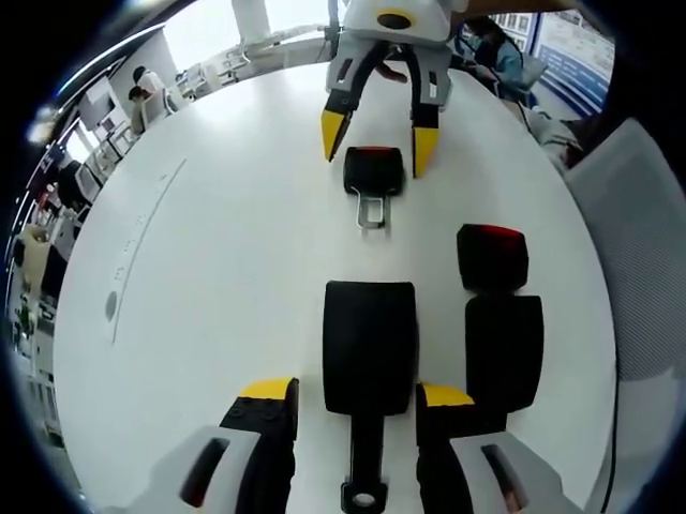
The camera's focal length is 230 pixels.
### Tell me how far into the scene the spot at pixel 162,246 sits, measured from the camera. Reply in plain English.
The spot at pixel 162,246 sits about 7.3 inches away.

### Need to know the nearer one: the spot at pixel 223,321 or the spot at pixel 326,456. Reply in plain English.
It's the spot at pixel 326,456.

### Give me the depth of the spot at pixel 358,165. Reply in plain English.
Approximately 7.1 inches.

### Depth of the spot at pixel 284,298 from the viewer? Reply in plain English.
Approximately 6.1 inches.

